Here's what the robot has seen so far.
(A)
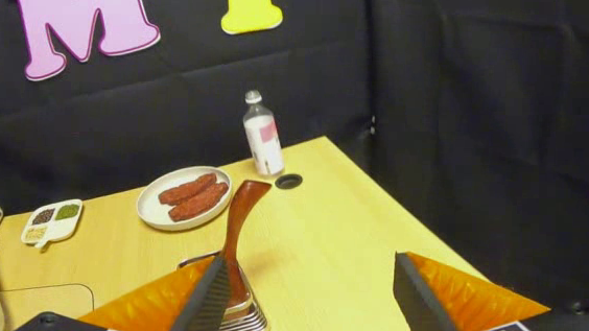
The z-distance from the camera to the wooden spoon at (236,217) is 346mm.
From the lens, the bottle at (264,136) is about 636mm away.
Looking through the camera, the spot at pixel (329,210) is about 555mm away.
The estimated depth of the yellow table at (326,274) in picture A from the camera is 431mm.
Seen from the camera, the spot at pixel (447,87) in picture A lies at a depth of 790mm.
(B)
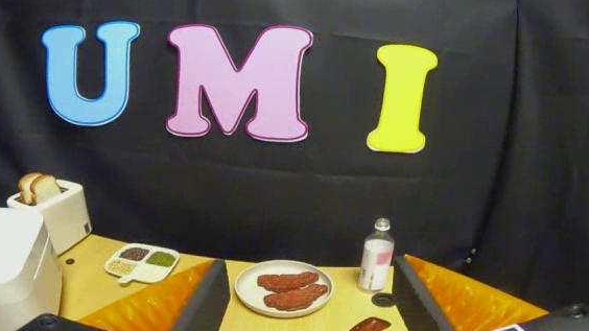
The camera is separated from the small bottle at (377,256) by 642mm.
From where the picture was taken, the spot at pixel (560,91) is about 688mm away.
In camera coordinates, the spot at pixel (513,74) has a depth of 842mm.
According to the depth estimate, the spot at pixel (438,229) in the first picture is 977mm from the camera.
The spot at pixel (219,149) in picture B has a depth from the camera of 827mm.
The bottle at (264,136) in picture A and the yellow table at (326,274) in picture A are 323mm apart.
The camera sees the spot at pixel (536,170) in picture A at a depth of 662mm.
